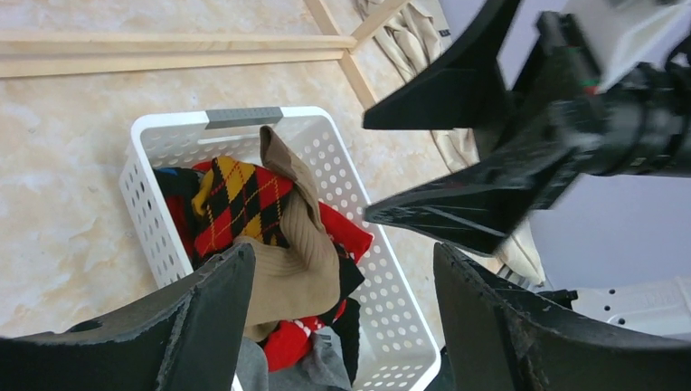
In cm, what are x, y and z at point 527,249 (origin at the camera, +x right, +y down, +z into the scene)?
(34.0, 10.1, 72.7)

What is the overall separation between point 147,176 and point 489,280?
24.2 centimetres

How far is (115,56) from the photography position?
13.90 inches

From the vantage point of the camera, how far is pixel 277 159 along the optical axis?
0.350 meters

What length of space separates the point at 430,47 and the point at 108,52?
55.3 centimetres

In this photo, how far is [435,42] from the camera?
2.366ft

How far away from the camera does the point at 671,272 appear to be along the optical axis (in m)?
0.695

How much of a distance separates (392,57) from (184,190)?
55.2 centimetres

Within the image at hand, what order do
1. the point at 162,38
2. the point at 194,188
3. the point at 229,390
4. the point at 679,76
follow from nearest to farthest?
the point at 229,390, the point at 679,76, the point at 194,188, the point at 162,38

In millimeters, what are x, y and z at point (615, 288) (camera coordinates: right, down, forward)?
(319, 110, 458)

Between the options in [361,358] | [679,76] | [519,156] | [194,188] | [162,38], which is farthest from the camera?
[361,358]

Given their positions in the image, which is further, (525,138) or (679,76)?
(679,76)

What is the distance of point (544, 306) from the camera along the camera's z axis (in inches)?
3.39

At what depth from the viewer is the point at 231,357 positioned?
0.389 feet

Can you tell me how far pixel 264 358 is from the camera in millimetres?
295

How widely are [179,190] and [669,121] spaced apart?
31.1 centimetres

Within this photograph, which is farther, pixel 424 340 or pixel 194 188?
pixel 424 340

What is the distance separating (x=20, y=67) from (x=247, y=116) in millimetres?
177

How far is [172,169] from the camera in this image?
1.030 feet

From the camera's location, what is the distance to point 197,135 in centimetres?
32.7

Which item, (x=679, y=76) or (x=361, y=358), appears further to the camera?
(x=361, y=358)

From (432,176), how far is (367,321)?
0.327 meters

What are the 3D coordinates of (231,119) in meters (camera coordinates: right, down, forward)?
(-0.098, -0.065, 0.334)
